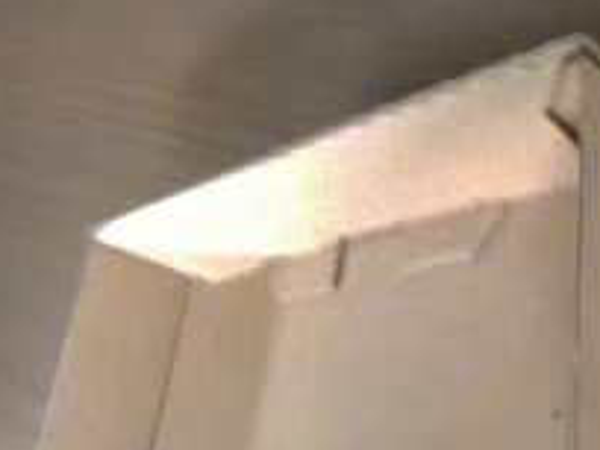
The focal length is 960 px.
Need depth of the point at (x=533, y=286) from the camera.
It's roughly 21.0 cm from the lens.

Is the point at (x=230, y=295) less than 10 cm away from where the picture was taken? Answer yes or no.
No

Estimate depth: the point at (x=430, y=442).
22.0 cm or so.

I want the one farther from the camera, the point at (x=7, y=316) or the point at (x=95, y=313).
That's the point at (x=7, y=316).

